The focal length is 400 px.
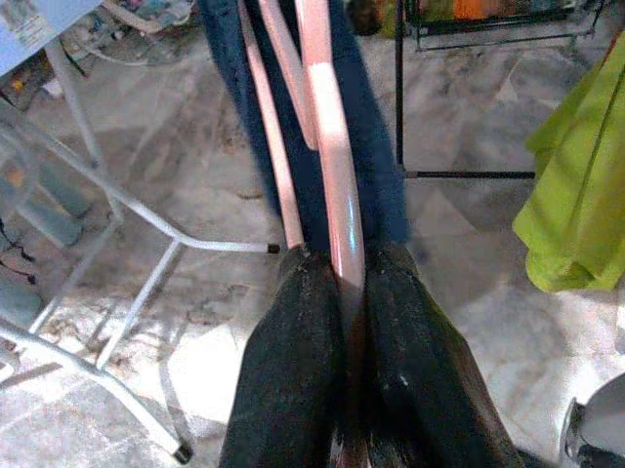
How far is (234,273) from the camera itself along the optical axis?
0.96 m

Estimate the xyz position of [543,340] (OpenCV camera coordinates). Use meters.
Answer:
(0.433, 0.202, 0.748)

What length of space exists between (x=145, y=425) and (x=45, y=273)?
23.24 inches

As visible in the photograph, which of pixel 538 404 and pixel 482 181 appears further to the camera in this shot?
pixel 482 181

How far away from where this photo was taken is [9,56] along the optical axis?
0.31 m

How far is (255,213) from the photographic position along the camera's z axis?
1065 millimetres

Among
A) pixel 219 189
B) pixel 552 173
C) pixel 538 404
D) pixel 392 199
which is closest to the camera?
pixel 392 199

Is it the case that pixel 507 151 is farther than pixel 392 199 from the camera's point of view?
Yes

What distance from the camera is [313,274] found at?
72mm

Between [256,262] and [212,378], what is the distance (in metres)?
0.28

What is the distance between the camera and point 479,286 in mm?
836

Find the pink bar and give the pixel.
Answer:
(326, 175)

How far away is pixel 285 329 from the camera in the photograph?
0.06m

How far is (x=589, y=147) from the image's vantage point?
376 millimetres

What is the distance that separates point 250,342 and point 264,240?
94.5cm

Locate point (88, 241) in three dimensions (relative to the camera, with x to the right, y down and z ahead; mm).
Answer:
(-642, 19, 1108)

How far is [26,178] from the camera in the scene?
693mm

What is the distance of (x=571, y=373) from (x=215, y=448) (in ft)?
2.17
